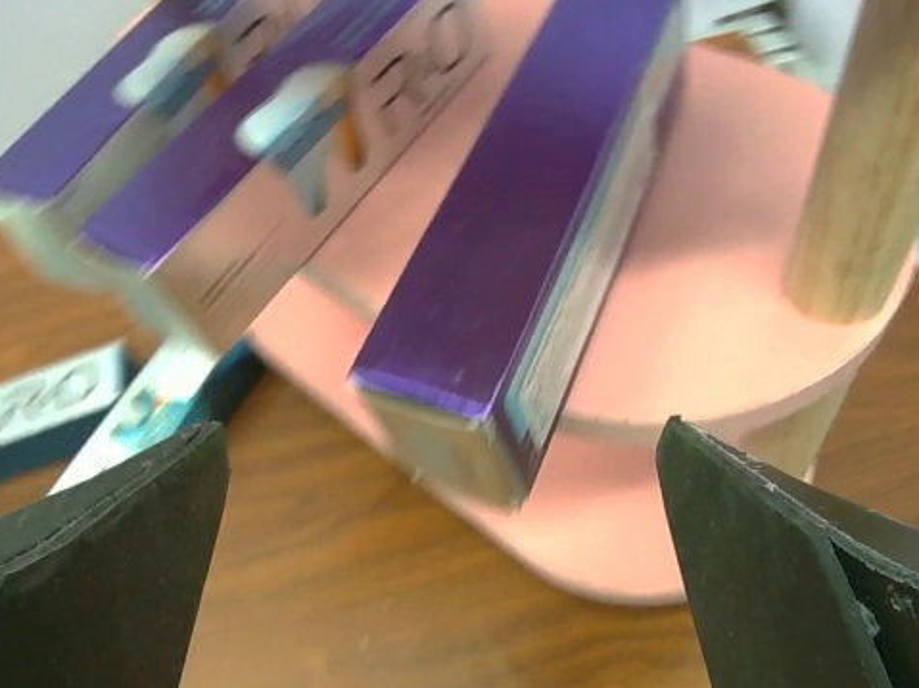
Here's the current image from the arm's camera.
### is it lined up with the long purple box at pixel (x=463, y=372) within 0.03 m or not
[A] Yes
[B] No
A

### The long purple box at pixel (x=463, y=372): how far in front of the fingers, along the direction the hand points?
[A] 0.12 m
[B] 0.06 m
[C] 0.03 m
C

